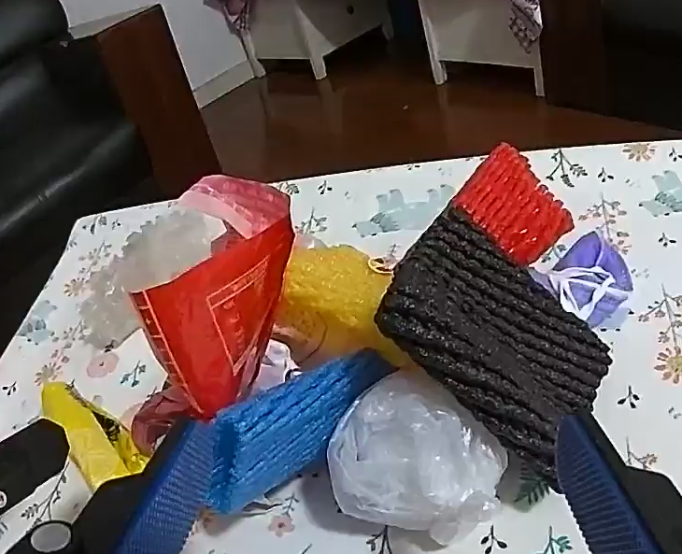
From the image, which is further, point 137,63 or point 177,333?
point 137,63

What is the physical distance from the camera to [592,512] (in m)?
0.092

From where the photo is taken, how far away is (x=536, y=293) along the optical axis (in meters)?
0.214

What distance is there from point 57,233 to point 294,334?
1.086m

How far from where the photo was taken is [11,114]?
1.352m

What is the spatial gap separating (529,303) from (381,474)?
0.085 m

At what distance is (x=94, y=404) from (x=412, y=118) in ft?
4.704

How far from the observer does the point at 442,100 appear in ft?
5.363

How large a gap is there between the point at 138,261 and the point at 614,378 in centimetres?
26.6

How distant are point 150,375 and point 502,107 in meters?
1.419

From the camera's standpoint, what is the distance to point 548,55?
132.0 centimetres

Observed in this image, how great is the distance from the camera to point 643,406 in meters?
0.209

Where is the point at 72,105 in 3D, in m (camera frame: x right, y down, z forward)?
(-0.737, -0.460, 1.394)

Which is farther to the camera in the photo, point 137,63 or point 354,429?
point 137,63

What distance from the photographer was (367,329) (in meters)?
0.209

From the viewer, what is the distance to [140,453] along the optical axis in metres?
0.237

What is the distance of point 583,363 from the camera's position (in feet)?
0.688

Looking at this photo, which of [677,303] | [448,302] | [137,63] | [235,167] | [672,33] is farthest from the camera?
[235,167]

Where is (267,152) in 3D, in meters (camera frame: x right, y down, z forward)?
(-0.219, -0.364, 1.660)

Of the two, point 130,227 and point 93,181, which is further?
point 93,181

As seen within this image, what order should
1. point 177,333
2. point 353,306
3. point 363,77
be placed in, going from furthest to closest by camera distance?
point 363,77 → point 353,306 → point 177,333

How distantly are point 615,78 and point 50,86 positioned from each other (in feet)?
4.914

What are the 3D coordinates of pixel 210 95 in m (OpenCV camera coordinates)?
(-0.525, -0.714, 2.165)
